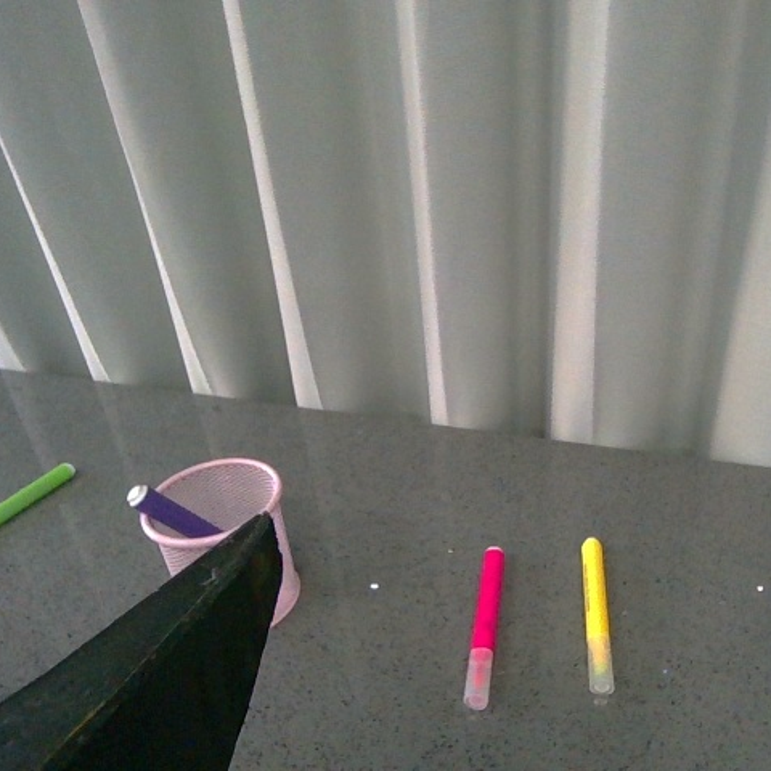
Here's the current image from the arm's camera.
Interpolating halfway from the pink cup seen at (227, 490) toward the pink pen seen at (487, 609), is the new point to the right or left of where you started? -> Right.
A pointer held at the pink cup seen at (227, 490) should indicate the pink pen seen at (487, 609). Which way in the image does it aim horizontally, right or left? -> Right.
